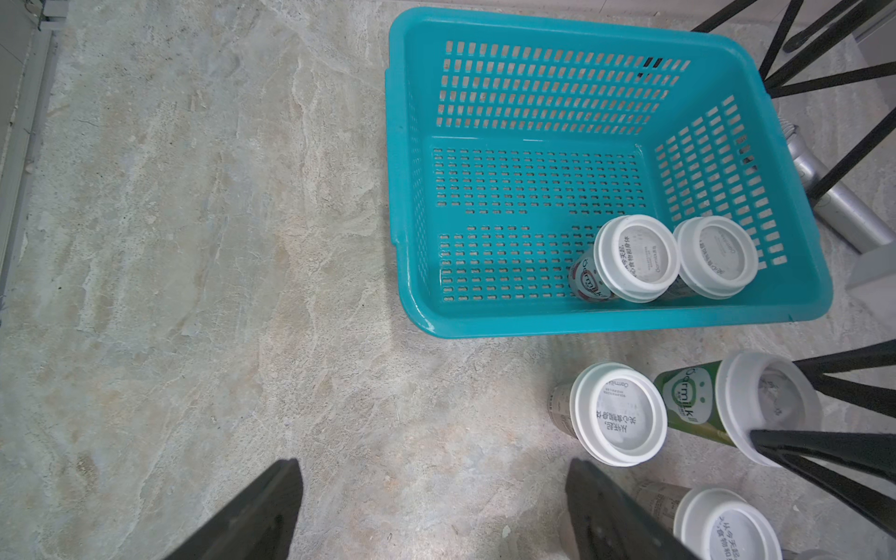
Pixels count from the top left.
Q1. To tow the white-lidded yogurt cup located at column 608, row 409 toward the nearer side edge of the picture, do you pull it left?
A1. no

Q2. Would the white-lidded yogurt cup be in the half of this photo touching the neighbouring image if the neighbour went on the left?
A2. no

